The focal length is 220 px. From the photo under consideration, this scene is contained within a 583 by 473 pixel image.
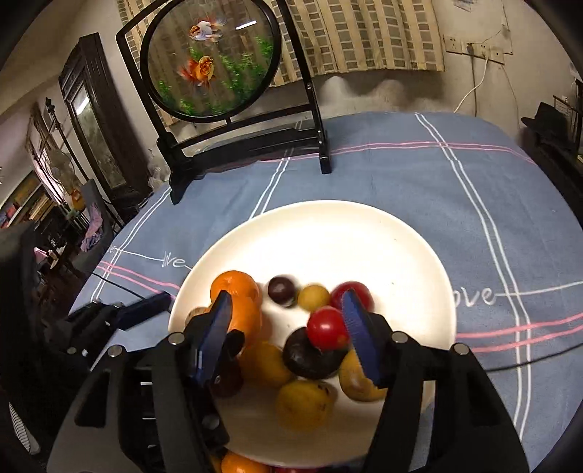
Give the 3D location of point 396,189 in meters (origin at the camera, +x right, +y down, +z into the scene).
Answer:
(0.143, -0.064, 0.270)

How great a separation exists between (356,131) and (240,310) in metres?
0.424

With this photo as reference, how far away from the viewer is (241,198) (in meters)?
0.368

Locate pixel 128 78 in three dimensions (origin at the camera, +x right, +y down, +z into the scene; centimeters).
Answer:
(-103.6, -102.5, 87.6)

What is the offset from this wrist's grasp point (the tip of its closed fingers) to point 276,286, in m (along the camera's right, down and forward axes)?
(-0.012, 0.006, 0.061)

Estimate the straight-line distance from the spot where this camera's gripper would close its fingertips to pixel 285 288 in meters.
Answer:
0.060

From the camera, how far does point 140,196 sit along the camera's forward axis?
4.251 feet

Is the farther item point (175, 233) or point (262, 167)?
point (262, 167)

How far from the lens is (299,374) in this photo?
5.25 inches

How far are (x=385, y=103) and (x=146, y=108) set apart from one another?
923 millimetres

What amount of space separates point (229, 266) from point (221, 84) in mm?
335

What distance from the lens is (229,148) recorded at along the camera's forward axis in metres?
0.437

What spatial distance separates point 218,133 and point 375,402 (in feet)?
1.583

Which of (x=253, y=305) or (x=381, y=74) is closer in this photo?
(x=253, y=305)

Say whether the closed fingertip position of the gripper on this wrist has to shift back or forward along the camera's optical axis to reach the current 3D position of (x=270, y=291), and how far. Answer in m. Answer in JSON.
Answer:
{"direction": "forward", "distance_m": 0.063}

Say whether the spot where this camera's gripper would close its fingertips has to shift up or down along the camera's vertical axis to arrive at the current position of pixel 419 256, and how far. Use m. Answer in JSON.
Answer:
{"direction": "up", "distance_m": 0.020}

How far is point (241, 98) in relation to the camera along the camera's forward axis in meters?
0.352

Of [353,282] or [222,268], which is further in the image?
[222,268]

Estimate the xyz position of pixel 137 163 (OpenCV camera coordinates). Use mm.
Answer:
(-1037, -507, 1215)

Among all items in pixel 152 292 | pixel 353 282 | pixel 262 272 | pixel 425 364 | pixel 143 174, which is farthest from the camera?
pixel 143 174

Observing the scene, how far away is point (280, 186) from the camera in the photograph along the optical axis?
0.367 m

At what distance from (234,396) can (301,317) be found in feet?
0.309

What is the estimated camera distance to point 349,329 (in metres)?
0.102

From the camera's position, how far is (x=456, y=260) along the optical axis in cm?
17.4

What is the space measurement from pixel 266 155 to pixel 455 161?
0.373 metres

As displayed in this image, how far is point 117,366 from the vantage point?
0.053 m

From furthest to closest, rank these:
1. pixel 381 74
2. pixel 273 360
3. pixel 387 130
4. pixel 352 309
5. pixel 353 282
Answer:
1. pixel 381 74
2. pixel 387 130
3. pixel 353 282
4. pixel 273 360
5. pixel 352 309
